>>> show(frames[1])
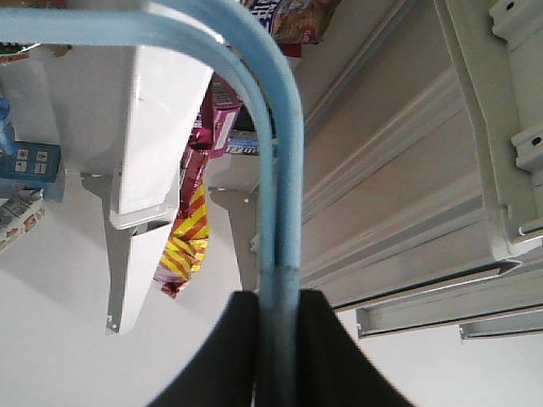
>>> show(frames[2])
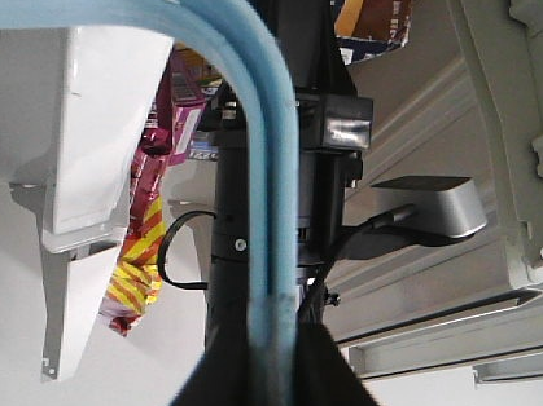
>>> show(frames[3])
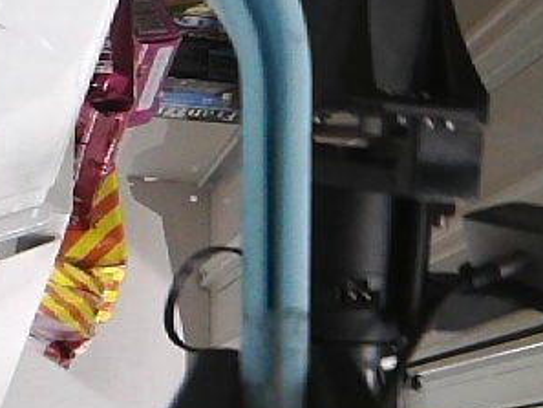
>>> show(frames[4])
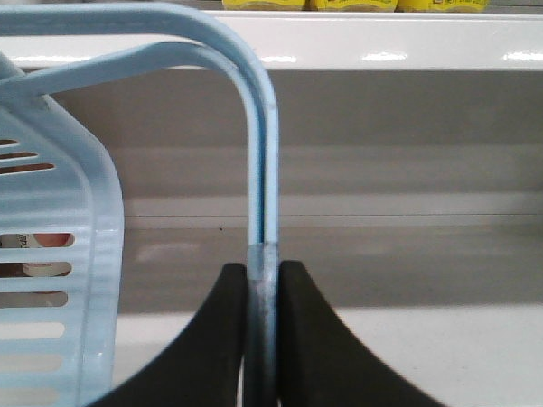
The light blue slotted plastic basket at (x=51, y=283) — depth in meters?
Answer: The light blue slotted plastic basket at (x=51, y=283) sits about 0.246 metres away.
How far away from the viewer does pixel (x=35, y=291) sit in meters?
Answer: 0.250 metres from the camera.
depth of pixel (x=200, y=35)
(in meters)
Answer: The depth is 0.135 metres.
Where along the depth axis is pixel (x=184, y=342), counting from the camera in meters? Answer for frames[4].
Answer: Roughly 0.079 metres.
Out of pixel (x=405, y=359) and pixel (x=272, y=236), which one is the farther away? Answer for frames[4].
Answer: Pixel (x=405, y=359) is farther.
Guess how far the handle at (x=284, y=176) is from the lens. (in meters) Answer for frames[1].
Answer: Looks like 0.108 metres.
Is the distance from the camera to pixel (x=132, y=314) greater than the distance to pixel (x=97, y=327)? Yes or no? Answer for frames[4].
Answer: Yes
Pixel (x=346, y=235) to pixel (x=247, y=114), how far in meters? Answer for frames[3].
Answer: It comes to 0.200 metres.
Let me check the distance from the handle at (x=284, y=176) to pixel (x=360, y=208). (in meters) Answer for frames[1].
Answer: Roughly 0.618 metres in a straight line.
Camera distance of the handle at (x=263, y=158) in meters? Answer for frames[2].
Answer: That's 0.100 metres.
